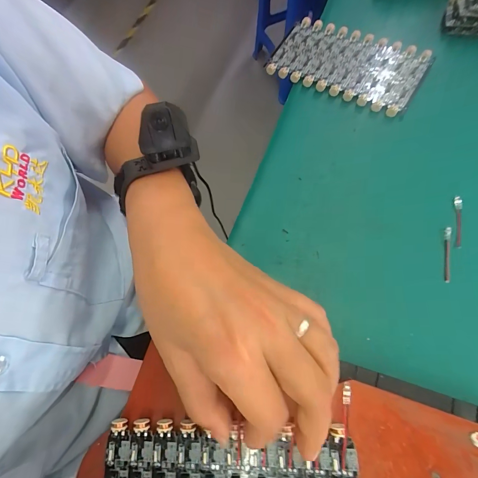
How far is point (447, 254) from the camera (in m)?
0.24
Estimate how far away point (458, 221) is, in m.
0.24
